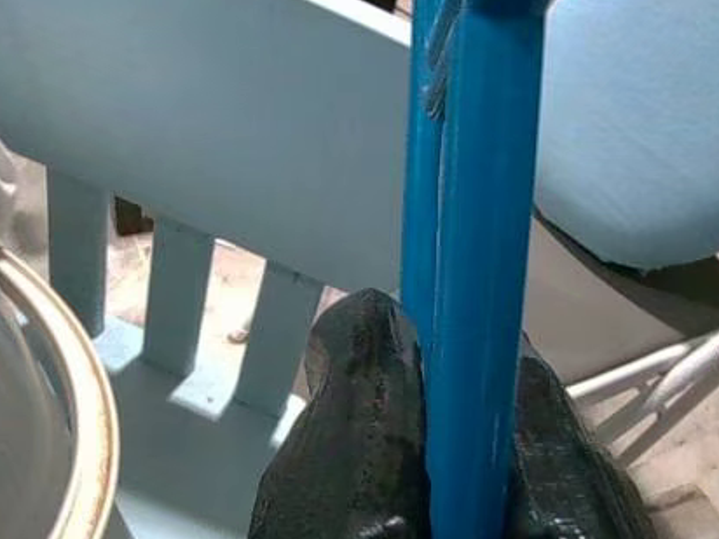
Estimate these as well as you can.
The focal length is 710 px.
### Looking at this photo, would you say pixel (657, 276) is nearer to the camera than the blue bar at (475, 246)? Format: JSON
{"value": false}

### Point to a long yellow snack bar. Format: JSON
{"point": null}

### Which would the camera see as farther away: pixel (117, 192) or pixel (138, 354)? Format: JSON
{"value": "pixel (138, 354)"}

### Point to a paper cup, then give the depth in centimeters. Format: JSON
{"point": null, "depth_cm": null}

